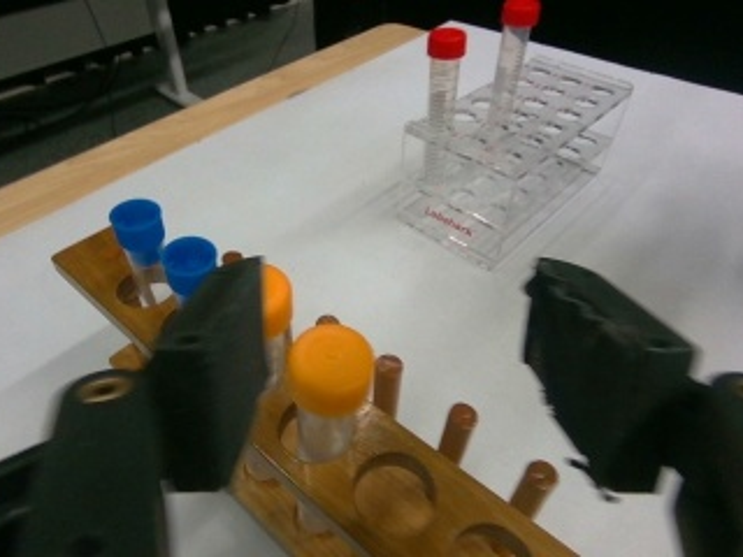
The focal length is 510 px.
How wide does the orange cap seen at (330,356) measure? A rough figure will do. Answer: 20 mm
